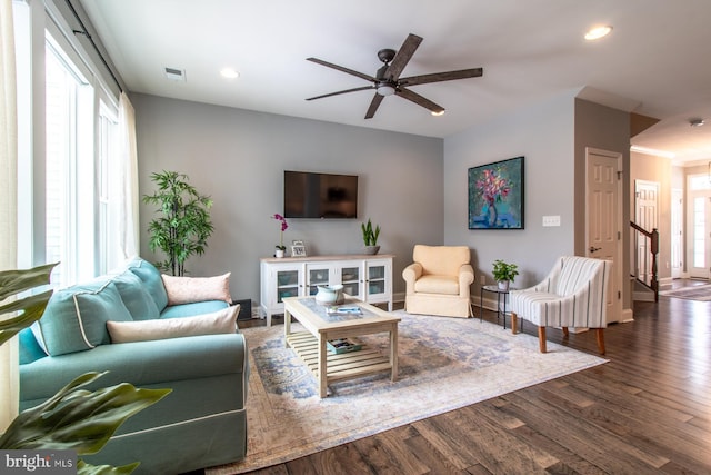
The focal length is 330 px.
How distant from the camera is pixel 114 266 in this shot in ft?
10.2

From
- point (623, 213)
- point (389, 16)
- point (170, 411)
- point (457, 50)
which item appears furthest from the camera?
point (623, 213)

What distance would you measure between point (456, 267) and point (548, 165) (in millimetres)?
1723

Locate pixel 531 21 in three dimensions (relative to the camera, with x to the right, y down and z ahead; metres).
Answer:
(1.30, -1.59, 2.41)

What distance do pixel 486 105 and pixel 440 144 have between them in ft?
4.97

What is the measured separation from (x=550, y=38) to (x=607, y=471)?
2936mm

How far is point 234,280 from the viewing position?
165 inches

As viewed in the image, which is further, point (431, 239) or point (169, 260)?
point (431, 239)

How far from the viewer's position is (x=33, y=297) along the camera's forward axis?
0.72 meters

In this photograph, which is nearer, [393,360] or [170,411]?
[170,411]

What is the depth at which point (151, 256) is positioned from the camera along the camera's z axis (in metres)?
3.85

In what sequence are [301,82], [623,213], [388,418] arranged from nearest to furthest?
[388,418], [301,82], [623,213]

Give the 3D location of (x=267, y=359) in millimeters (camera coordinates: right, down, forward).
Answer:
(-770, 1065, 2850)

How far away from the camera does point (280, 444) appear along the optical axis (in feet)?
5.76

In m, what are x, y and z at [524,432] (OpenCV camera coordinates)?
(0.97, 1.11, 1.86)

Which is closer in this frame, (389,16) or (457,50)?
(389,16)

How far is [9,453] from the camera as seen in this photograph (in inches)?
26.4

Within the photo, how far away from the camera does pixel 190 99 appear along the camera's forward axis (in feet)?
12.9

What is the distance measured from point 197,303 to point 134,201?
4.24ft

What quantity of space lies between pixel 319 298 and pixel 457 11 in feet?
7.99

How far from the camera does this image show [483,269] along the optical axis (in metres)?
4.86

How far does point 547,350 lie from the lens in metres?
3.07

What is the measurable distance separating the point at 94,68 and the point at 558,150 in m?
4.54
